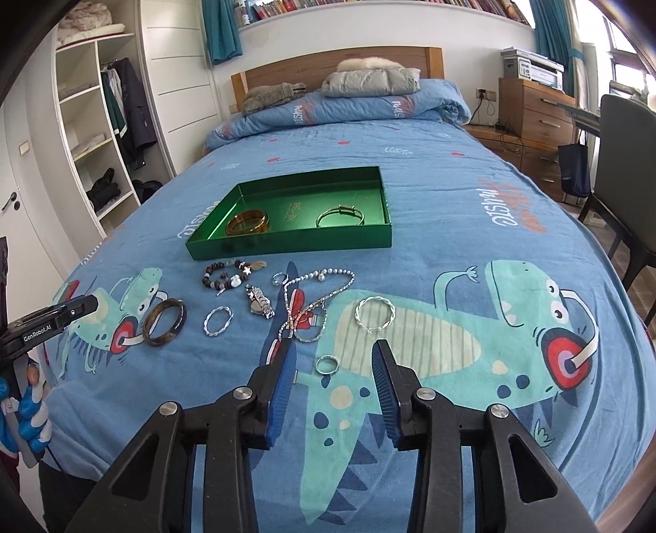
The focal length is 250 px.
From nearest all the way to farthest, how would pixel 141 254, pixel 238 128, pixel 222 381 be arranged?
pixel 222 381 → pixel 141 254 → pixel 238 128

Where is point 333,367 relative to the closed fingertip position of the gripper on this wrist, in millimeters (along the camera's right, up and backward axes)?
(-2, -40, -81)

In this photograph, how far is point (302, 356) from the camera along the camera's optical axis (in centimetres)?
22.2

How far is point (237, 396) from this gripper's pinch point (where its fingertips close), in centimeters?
6.6

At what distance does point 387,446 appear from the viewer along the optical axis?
6.15 inches

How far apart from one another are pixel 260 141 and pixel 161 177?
0.87 m

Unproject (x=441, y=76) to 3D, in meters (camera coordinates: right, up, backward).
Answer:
(0.734, 1.391, -1.192)

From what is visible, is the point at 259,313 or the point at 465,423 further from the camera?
the point at 259,313

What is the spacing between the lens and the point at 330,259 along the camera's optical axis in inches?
12.10

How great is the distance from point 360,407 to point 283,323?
0.378 ft

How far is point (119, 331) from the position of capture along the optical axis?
27.7 cm

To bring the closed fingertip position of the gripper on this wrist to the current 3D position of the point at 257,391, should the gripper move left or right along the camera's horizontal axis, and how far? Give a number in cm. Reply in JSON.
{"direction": "left", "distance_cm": 2.7}

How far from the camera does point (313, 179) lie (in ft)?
1.55

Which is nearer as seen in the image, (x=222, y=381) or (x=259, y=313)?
(x=222, y=381)

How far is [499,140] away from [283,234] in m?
1.59

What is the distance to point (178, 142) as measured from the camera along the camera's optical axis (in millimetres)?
1303

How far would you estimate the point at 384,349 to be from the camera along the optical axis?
107mm

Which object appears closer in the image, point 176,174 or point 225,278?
point 225,278

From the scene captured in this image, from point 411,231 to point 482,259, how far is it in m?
0.10

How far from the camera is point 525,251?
0.879 ft

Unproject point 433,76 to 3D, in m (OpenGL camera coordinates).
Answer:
(0.676, 1.381, -1.202)

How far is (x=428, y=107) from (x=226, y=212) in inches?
48.55

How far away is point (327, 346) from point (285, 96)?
4.918 ft

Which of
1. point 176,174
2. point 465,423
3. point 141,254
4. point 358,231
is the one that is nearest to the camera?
point 465,423

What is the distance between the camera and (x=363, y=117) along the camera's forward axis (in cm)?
114.4

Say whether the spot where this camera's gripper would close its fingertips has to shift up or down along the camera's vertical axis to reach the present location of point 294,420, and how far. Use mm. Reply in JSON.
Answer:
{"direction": "down", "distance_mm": 78}

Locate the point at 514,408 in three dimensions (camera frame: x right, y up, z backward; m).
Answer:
(0.148, -0.106, -0.147)
